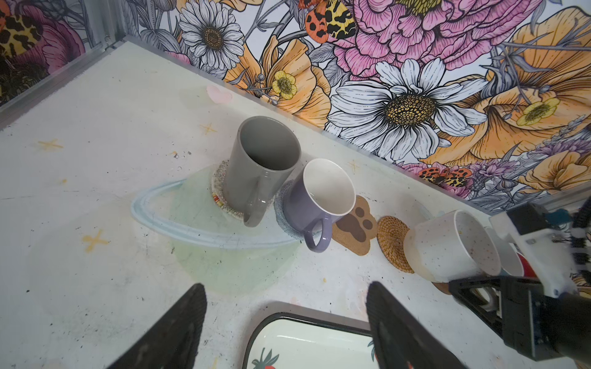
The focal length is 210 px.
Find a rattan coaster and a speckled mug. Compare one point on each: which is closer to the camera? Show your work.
Rattan coaster: pixel (391, 243), depth: about 41.1 cm
Speckled mug: pixel (448, 249), depth: about 29.5 cm
Comparison: 29.5 < 41.1
Closer to the camera: speckled mug
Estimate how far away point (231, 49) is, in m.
0.435
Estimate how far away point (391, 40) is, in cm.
38.3
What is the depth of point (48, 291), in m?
0.199
